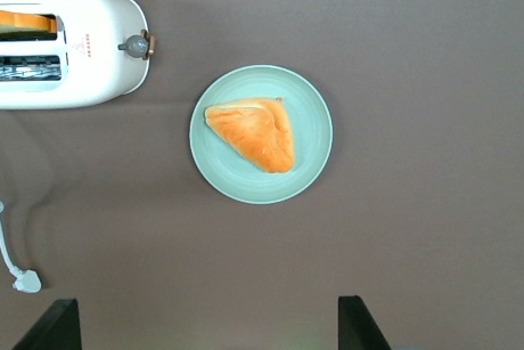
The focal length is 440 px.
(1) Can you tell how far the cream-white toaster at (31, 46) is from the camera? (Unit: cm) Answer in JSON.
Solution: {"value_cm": 45.7}
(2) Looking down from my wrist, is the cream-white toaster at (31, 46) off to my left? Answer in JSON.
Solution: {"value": true}
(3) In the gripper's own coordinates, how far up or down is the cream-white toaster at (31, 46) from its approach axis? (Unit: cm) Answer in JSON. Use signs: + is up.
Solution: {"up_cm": 11.5}
